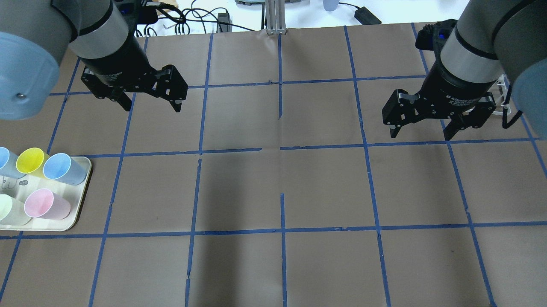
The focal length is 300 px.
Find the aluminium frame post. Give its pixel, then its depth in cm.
(275, 9), 97.3 cm
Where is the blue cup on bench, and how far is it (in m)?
(330, 5), 1.190 m
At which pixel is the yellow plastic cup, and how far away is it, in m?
(30, 160), 0.858 m
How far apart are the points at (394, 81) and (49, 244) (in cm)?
110.8
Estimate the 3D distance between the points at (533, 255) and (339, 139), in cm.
55.4
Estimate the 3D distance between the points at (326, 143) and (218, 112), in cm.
35.1
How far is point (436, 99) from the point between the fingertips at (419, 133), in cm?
13.4
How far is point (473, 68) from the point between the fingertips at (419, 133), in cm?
19.9
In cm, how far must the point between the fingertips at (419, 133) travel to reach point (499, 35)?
27.2
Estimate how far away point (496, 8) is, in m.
0.272
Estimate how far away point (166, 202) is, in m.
0.832
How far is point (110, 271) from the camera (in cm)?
76.7
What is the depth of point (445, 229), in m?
0.768
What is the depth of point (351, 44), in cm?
103.4
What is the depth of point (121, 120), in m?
0.952
